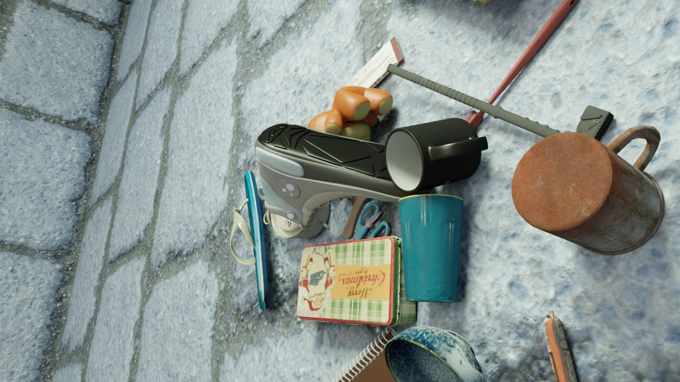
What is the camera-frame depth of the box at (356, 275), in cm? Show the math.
Edges: (297, 302), (416, 302)
Real size parallel to the image plane ≈ 16.9 cm
Size in the image = 416 − 297 = 119 px
Focal length ≈ 490 px
Distance from the camera = focal length × real size / size in the image = 490 × 16.9 / 119 = 69.6 cm
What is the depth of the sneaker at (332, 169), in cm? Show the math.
Edges: (262, 192), (409, 194)
Real size parallel to the image plane ≈ 21.2 cm
Size in the image = √((409 − 262)² + (194 − 192)²) = 147 px
Distance from the camera = focal length × real size / size in the image = 490 × 21.2 / 147 = 70.7 cm
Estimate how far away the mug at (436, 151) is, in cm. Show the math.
Edges: (386, 165), (486, 140)
Real size parallel to the image plane ≈ 12.1 cm
Size in the image = √((486 − 386)² + (165 − 140)²) = 103 px
Distance from the camera = focal length × real size / size in the image = 490 × 12.1 / 103 = 57.6 cm
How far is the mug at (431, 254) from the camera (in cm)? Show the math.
Edges: (431, 194), (431, 302)
Real size parallel to the image plane ≈ 12.9 cm
Size in the image = 302 − 194 = 108 px
Distance from the camera = focal length × real size / size in the image = 490 × 12.9 / 108 = 58.5 cm
